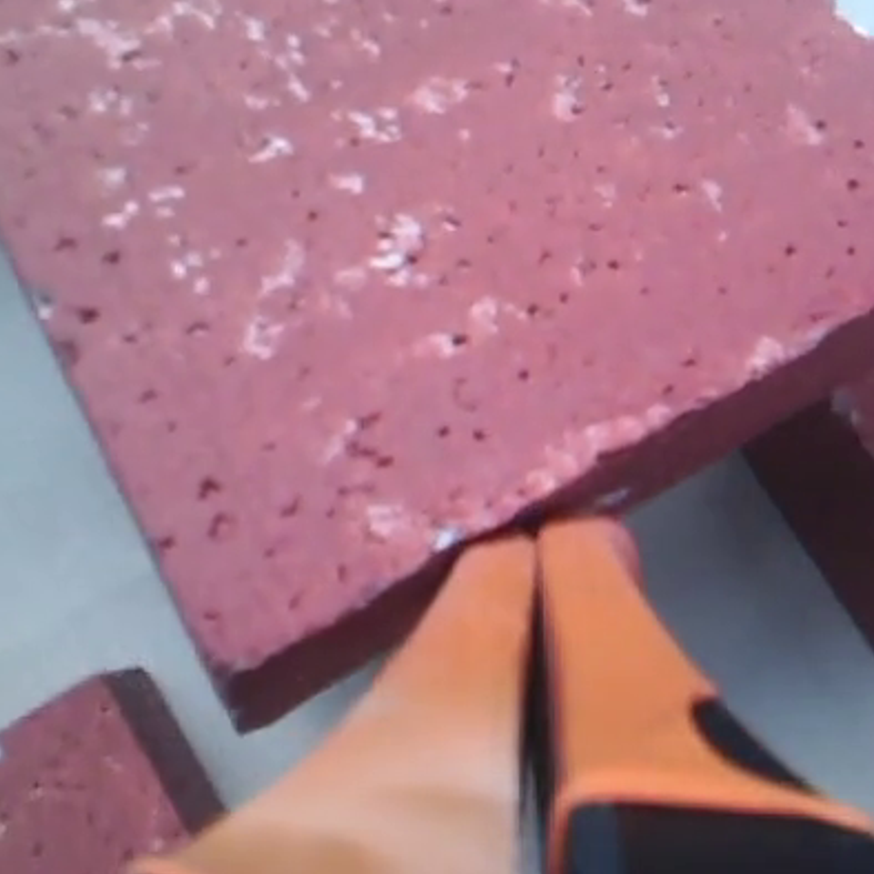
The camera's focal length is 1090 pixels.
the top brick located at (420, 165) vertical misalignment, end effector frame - 4 centimetres up.
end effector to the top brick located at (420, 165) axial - 2 centimetres.
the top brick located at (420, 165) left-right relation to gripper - Left.
